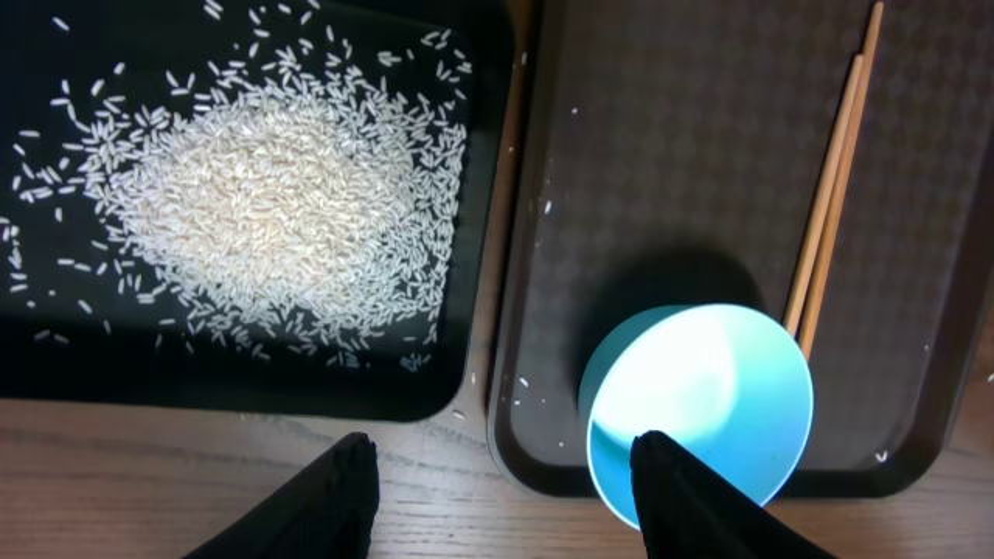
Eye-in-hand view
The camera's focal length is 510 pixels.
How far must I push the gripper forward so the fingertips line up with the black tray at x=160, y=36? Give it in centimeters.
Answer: 16.1 cm
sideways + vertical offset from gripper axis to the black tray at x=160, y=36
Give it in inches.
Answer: left by 5.6 in and up by 2.8 in
